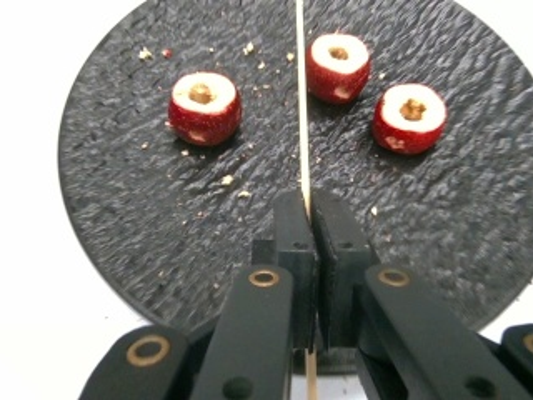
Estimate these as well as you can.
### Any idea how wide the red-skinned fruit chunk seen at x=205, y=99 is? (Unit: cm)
2.9 centimeters

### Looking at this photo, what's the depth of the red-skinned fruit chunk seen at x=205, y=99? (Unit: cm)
15.4 centimeters

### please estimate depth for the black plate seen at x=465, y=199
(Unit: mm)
145 millimeters

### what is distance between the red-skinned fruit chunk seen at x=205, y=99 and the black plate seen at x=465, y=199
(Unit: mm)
115 millimeters

